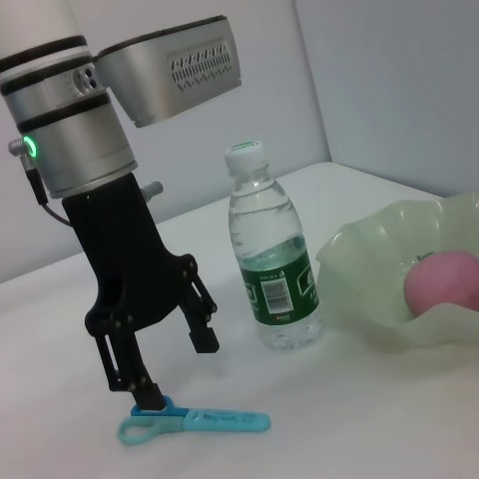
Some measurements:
I'd like to know which is nearer the camera: the scissors at pixel column 171, row 419 or the fruit plate at pixel column 366, row 259.
=> The scissors.
Depth to the white cap at pixel column 244, row 159, please. (in inches) A rough figure will do.
=> ~18 inches.
Work out how long the bottle at pixel column 266, row 232 is. (in inches) A rough figure will do.
=> ~7 inches.
Could you tell me the width of the bottle at pixel column 266, row 232? (in inches) A rough figure will do.
=> ~2 inches.
Say the depth of the bottle at pixel column 266, row 232. (in inches) A rough figure will do.
=> ~19 inches.
Would the white cap at pixel column 244, row 159 make it through a 2 inches-wide passage? Yes or no?
=> Yes.
